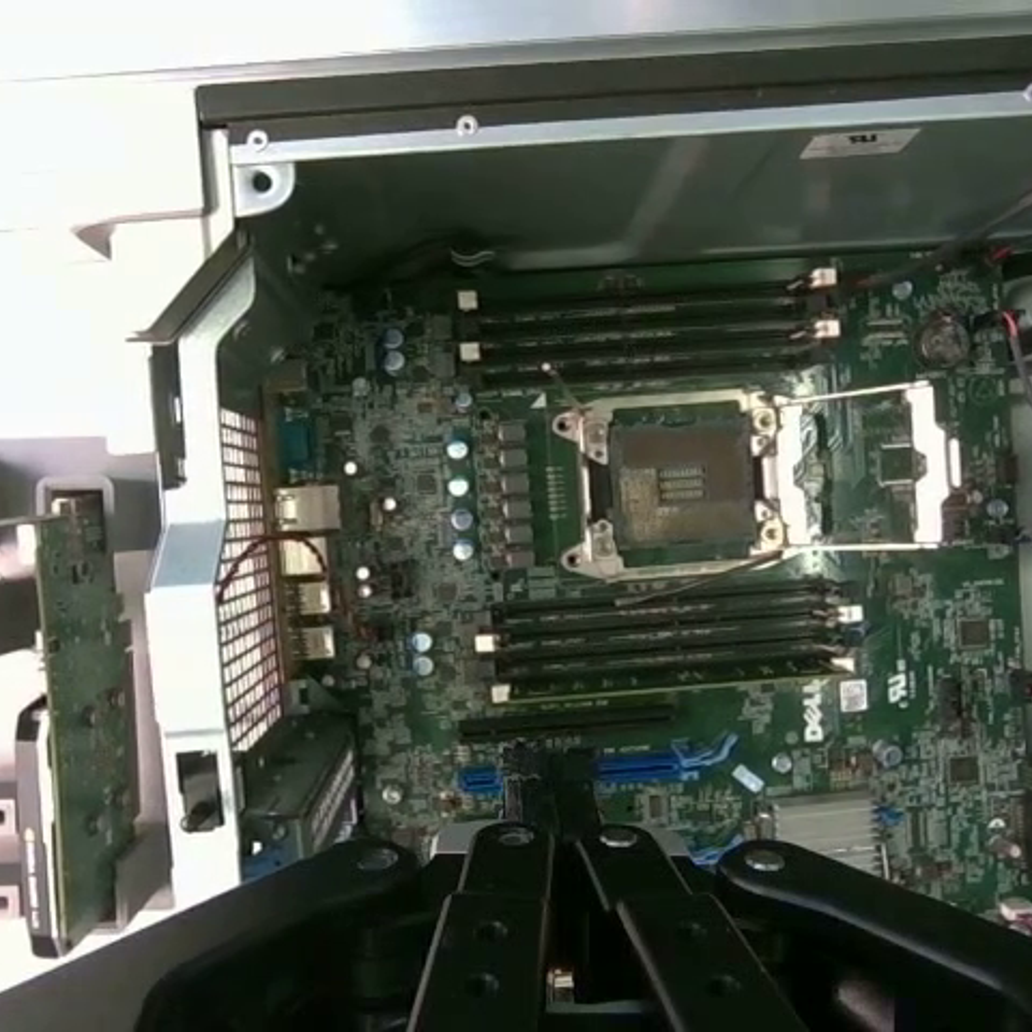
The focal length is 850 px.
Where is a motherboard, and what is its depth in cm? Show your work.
Location: (676, 560)
Edge pixels: (631, 269), (661, 827)
Size in pixels = sqrt((661 - 631)^2 + (827 - 269)^2) = 559 px
True size ≈ 23.3 cm
Depth = focal length * true size / size in pixels = 850 * 23.3 / 559 = 35.4 cm
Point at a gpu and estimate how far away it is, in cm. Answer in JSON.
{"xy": [84, 710], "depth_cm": 30.7}
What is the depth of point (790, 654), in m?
0.350
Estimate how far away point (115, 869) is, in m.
0.327
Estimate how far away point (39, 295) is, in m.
0.365
